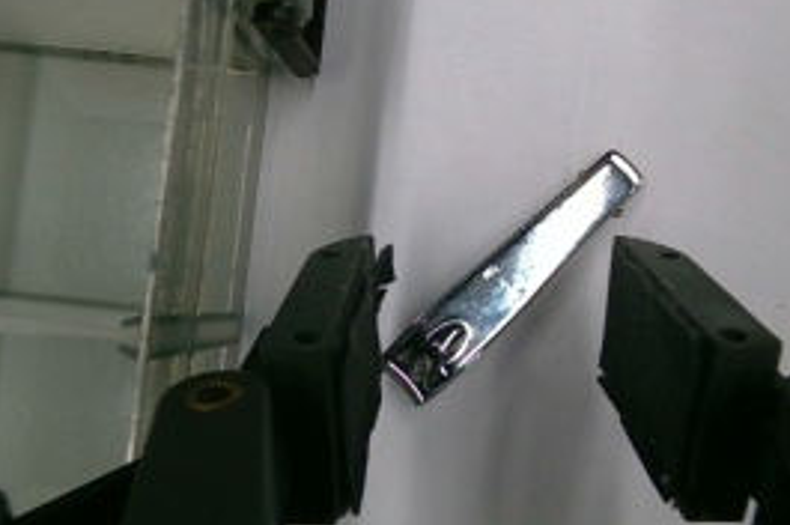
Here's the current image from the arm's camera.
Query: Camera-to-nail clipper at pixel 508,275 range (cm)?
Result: 11.2
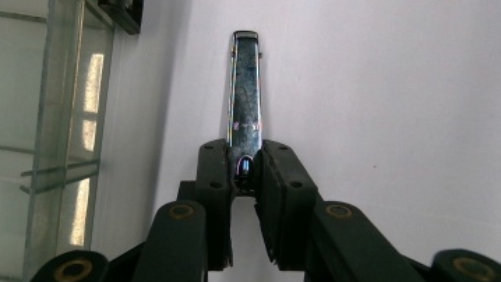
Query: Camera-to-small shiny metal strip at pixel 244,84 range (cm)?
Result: 9.0
